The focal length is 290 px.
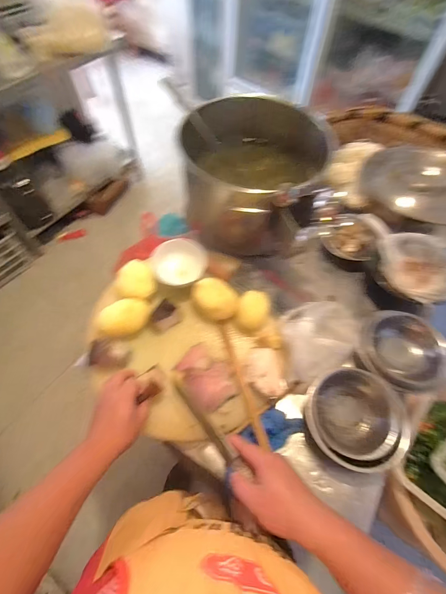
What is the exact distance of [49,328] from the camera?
1.729 metres

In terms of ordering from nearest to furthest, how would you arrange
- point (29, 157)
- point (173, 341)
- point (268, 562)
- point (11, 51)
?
point (268, 562) < point (173, 341) < point (11, 51) < point (29, 157)

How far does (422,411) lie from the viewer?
0.657 meters

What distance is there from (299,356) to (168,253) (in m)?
0.337

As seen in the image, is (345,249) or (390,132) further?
(390,132)

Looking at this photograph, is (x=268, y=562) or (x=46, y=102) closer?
(x=268, y=562)

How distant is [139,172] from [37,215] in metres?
0.715

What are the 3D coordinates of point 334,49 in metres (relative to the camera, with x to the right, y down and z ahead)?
(0.600, -1.330, 1.539)

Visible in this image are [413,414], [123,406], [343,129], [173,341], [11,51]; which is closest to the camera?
[123,406]

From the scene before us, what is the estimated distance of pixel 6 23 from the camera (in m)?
1.295

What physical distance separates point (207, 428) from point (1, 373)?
1.709 meters

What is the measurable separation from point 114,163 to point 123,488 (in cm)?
177.5

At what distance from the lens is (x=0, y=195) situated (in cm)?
145.7

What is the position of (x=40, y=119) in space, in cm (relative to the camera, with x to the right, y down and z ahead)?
(-91.3, -88.8, 143.2)

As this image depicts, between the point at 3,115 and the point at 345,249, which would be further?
the point at 3,115

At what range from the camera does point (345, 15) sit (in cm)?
141.8

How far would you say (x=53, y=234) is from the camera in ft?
5.791

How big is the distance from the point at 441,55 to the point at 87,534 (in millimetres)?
2429

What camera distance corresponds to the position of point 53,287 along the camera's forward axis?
1.750 meters

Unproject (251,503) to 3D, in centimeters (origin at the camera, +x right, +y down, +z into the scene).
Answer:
(3.3, 24.0, 33.2)

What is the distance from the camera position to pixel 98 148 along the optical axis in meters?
1.719

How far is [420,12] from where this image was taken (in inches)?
49.65

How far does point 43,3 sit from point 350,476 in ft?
7.424
